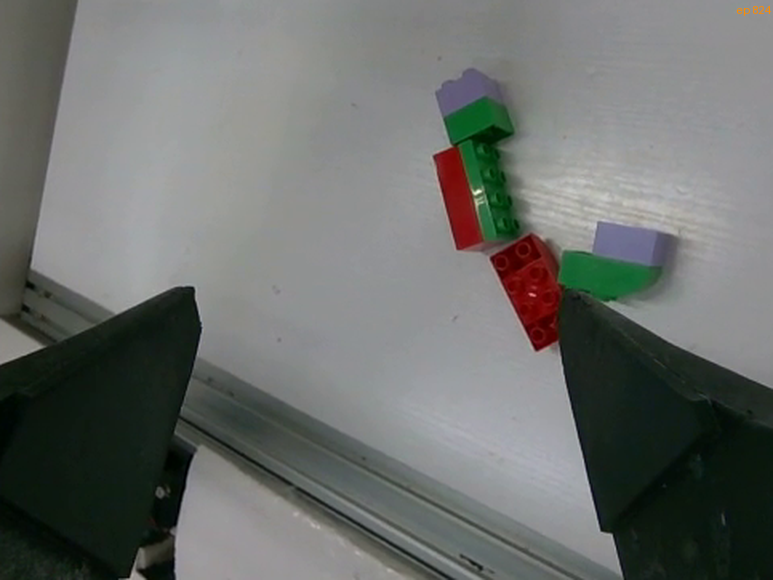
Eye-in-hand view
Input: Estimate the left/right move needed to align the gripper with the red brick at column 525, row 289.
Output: Around 7.9 cm right.
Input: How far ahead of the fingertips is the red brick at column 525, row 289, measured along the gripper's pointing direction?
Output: The red brick at column 525, row 289 is 12.8 cm ahead.
